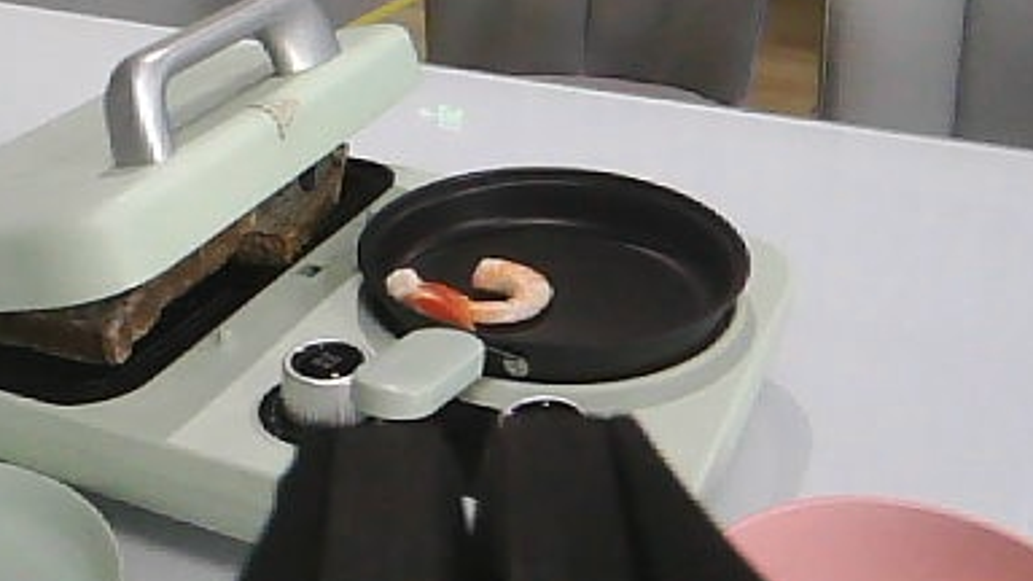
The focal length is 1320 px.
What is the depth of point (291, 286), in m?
0.563
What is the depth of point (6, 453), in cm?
50.6
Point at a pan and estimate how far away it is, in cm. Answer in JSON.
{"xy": [646, 270], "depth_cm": 58.9}
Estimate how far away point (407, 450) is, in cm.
10.4
